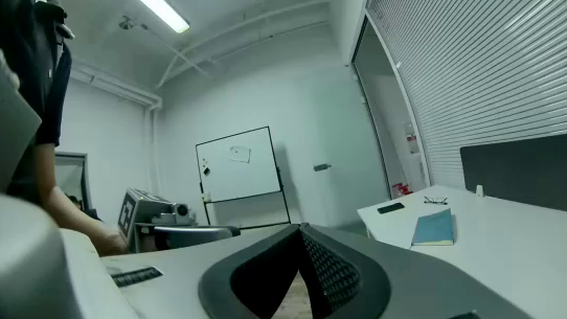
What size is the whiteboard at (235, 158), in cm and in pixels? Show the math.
Real size ≈ 84.4 cm
Edges: (231, 136), (243, 197)
Size in pixels = √((243 − 231)² + (197 − 136)²) = 62 px
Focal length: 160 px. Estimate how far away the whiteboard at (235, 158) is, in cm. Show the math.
Depth = focal length × real size ÷ size in pixels = 160 × 84.4 ÷ 62 = 217.8 cm
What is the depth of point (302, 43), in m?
2.453
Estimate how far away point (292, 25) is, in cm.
230.8
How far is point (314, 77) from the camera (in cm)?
212.7
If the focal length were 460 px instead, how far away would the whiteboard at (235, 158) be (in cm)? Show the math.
Depth = focal length × real size ÷ size in pixels = 460 × 84.4 ÷ 62 = 626.2 cm
